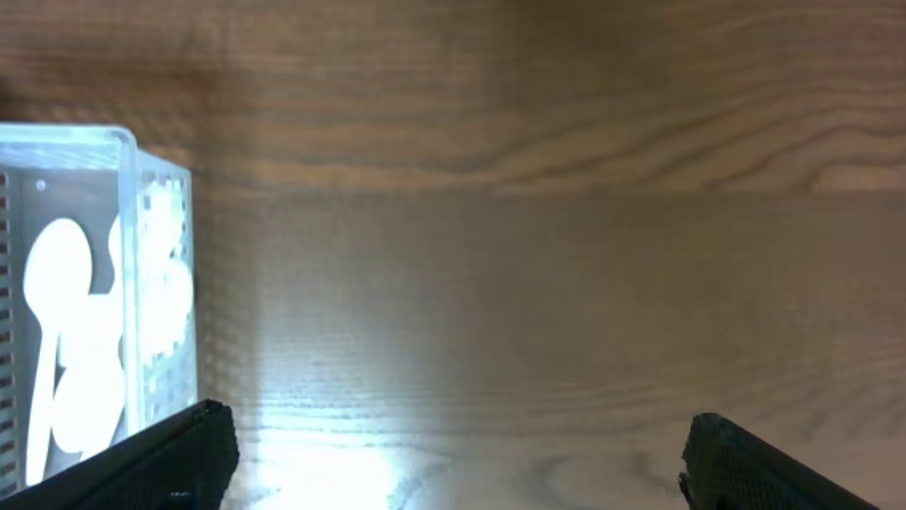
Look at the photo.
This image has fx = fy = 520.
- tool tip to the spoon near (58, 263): 33.2 cm
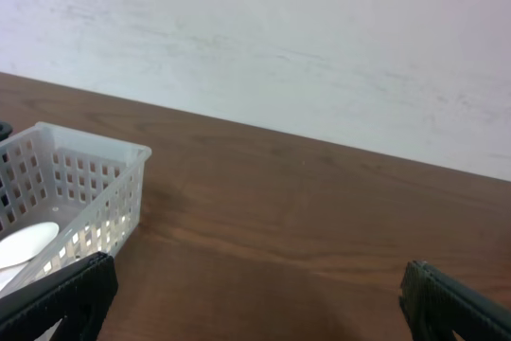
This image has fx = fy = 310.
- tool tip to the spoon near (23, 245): 28.6 cm
